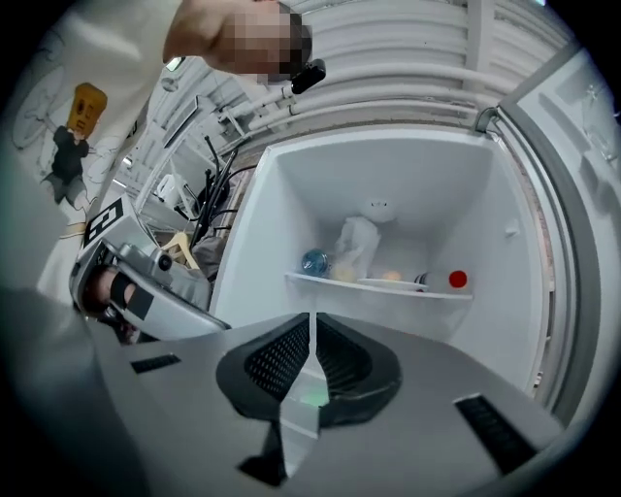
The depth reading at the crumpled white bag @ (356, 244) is 39.4 cm.
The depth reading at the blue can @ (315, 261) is 35.3 cm.
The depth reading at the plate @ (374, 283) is 27.9 cm.
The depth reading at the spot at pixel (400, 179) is 25.5 cm.
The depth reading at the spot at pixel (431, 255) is 41.9 cm.
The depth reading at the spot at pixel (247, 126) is 126.8 cm.
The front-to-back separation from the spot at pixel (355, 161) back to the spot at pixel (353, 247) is 15.3 cm.
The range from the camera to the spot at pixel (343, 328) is 8.6 cm.
